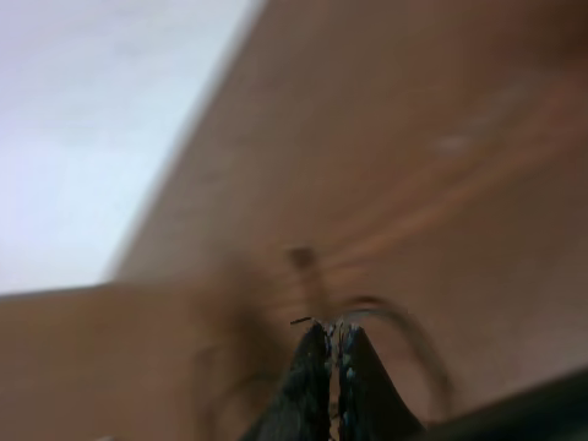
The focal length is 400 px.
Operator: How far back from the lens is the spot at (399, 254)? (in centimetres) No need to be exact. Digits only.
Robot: 30
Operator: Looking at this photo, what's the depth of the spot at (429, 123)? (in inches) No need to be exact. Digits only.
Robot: 11
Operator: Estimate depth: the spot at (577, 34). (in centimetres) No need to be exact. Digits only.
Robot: 20
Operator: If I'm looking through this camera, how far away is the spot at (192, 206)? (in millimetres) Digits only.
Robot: 615
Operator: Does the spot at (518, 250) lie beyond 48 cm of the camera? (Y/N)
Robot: N
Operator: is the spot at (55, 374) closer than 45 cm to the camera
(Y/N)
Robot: N
